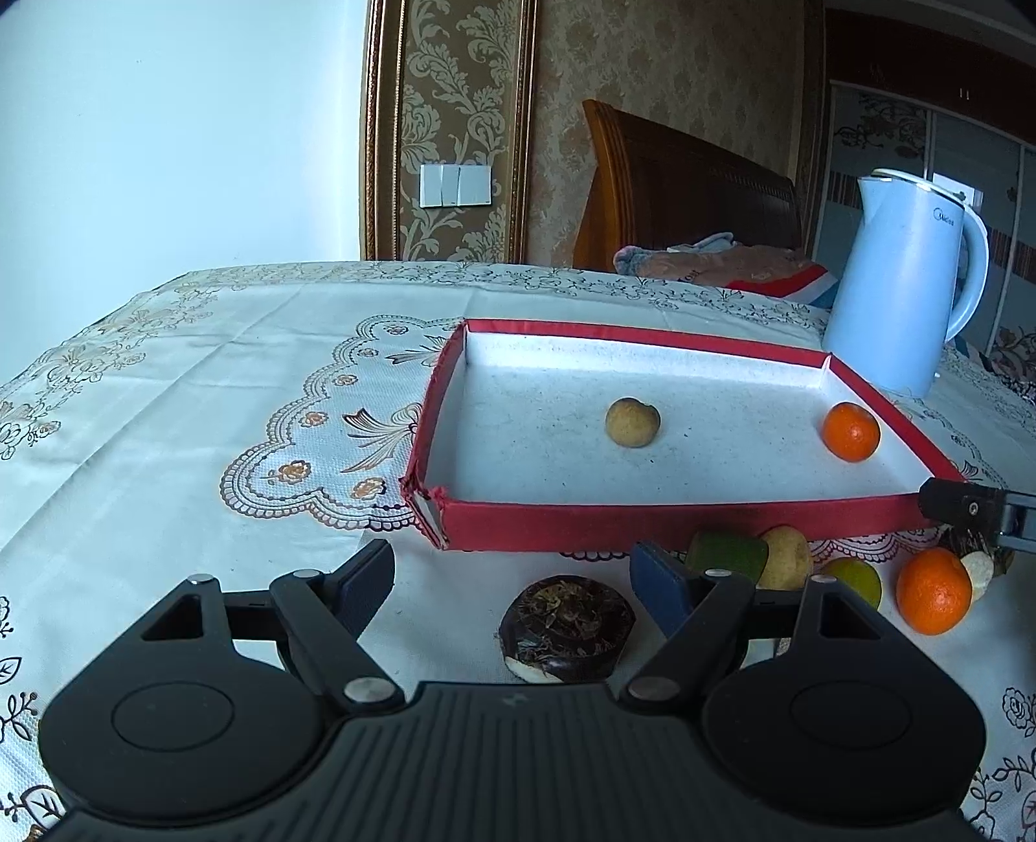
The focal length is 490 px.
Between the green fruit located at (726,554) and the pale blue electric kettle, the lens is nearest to the green fruit.
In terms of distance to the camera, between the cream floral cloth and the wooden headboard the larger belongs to the wooden headboard.
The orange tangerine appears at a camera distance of 26 cm.
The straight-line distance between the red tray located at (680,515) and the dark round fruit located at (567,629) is 7 cm.
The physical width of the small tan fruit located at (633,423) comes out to 3 cm.
